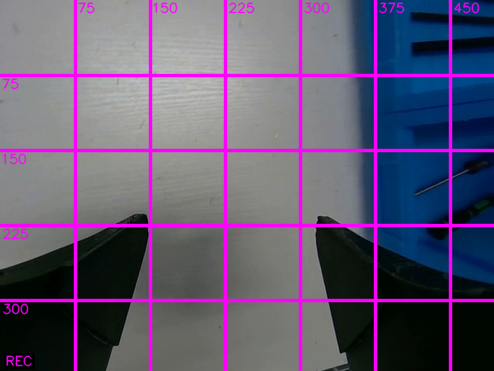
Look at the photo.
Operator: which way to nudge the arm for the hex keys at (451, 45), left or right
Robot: right
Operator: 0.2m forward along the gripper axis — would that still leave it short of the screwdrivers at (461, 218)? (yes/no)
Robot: no
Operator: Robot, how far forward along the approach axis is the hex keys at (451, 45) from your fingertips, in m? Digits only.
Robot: 0.225
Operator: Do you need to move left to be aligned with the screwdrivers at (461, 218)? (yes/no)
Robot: no
